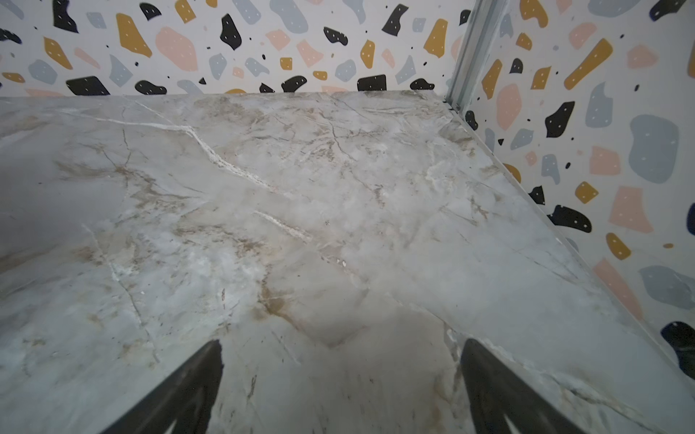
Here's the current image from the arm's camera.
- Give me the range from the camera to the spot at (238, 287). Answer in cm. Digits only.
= 19.2
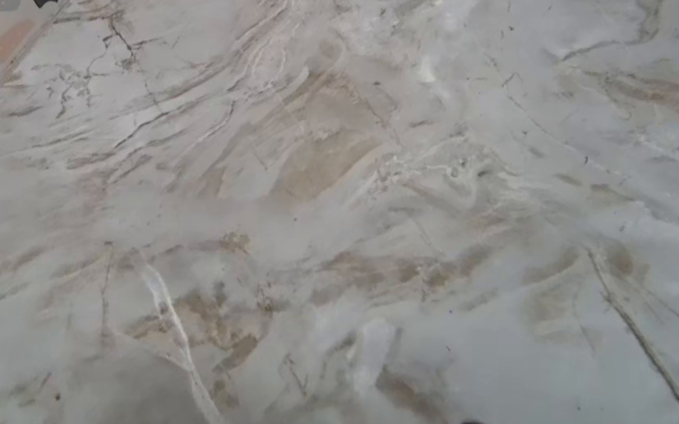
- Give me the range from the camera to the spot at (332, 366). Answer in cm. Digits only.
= 22.0
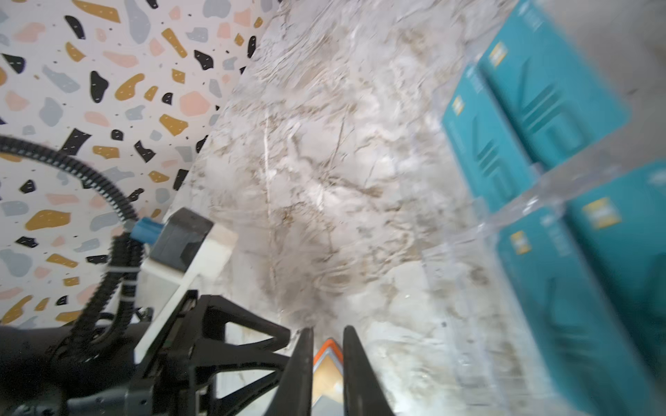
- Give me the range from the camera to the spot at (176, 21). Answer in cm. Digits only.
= 46.2
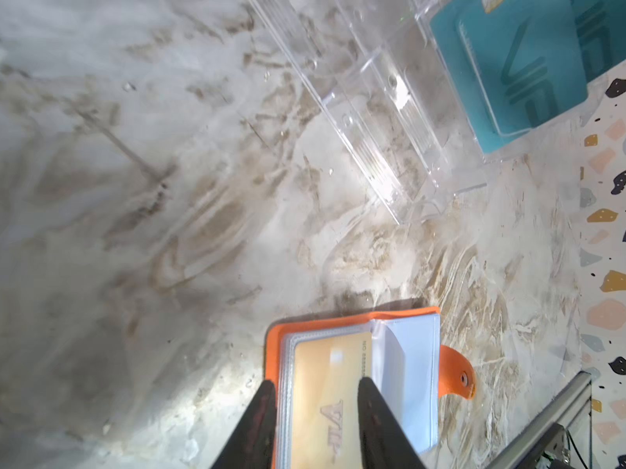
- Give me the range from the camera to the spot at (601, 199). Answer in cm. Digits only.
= 51.7
